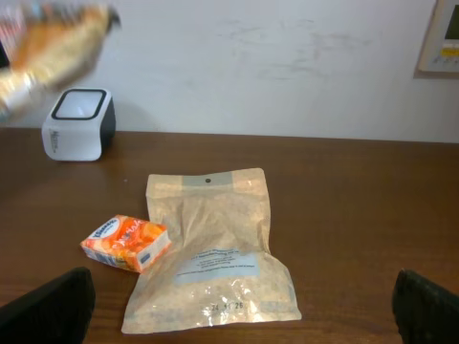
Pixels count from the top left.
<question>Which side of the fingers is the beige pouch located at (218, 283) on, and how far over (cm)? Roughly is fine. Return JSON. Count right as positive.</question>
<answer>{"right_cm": -2}</answer>
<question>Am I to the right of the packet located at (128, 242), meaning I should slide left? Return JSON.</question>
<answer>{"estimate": true}</answer>
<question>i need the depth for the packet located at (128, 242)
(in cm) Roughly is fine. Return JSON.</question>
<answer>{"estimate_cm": 30}</answer>
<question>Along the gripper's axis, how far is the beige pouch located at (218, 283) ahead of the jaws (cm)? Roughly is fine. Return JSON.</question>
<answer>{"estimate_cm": 13}</answer>
